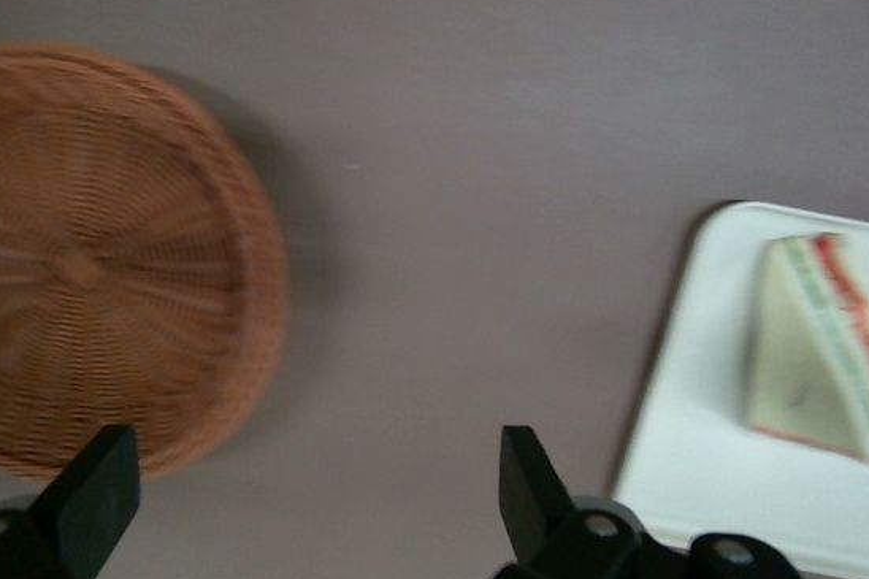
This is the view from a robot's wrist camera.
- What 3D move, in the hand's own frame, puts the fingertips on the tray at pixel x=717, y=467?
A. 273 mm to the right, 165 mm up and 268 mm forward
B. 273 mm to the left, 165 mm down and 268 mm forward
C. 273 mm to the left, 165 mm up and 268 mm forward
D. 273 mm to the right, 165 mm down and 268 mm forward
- D
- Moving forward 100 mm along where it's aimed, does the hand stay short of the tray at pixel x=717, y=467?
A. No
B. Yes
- B
